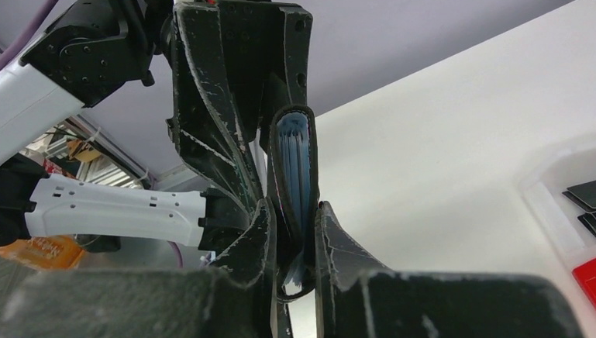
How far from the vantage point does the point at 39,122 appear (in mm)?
287

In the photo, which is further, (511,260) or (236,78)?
(511,260)

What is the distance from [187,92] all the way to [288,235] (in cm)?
11.3

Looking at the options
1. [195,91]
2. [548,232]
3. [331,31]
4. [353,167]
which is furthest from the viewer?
[331,31]

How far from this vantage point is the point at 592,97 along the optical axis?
495 mm

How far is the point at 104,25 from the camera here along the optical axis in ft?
0.82

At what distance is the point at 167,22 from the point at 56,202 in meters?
0.27

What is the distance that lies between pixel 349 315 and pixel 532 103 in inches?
24.38

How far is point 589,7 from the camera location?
1.975 ft

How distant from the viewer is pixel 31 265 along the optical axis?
0.67 m

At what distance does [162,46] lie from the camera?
0.26 meters

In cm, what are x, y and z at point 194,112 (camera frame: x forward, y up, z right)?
(20.5, 3.4, -6.3)

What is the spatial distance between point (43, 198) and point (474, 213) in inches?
21.44

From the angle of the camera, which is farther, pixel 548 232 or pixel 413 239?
pixel 413 239

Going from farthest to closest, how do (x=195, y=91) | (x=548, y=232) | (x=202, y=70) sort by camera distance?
(x=548, y=232), (x=195, y=91), (x=202, y=70)

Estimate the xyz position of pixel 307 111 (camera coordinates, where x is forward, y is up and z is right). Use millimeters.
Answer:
(159, 27, 4)

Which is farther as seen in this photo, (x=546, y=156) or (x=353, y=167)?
(x=353, y=167)

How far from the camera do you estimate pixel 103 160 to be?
902mm

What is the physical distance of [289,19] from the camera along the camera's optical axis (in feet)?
0.64

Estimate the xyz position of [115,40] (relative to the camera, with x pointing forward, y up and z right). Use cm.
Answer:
(24.1, 9.2, -13.1)

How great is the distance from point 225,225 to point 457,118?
0.42 meters

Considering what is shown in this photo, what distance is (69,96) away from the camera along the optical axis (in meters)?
0.27

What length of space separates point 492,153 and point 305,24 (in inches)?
16.66
